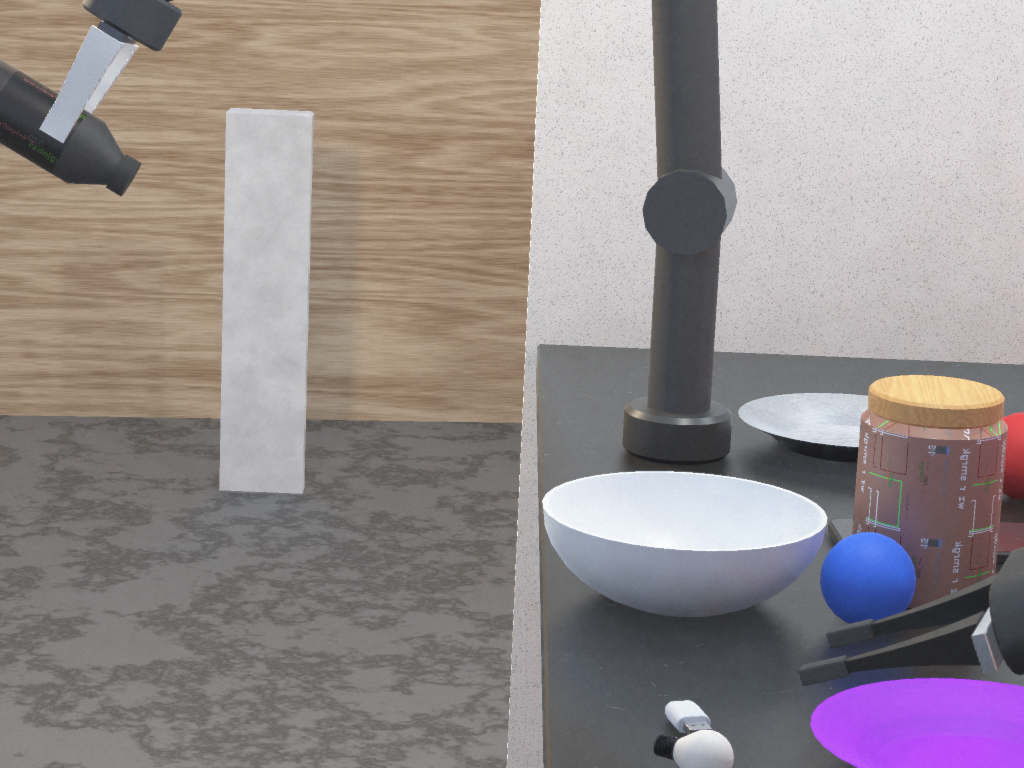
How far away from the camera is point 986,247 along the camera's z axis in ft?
7.529

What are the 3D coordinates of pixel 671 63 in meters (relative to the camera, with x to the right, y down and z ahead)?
(0.113, -0.228, 1.888)

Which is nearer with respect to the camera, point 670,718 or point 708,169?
point 670,718

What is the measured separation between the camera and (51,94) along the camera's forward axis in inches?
78.63

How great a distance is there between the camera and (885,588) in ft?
5.108

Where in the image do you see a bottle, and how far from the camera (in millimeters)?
(69, 157), 1987 millimeters

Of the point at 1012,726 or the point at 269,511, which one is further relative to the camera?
the point at 269,511

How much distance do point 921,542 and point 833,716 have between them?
24.4 centimetres

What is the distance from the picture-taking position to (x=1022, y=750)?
138.6 cm

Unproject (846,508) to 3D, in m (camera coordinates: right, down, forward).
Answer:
(0.232, 0.086, 1.842)

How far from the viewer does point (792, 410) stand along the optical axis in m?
2.062

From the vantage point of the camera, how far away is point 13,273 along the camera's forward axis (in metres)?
4.617

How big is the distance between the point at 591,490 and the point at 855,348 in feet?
2.274

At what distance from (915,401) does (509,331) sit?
10.367 feet

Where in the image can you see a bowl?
(687, 525)

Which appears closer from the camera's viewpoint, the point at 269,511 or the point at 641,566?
the point at 641,566

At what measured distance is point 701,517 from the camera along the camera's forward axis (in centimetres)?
169.3

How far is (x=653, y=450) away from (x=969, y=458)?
15.26 inches

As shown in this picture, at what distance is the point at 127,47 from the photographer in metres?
2.046
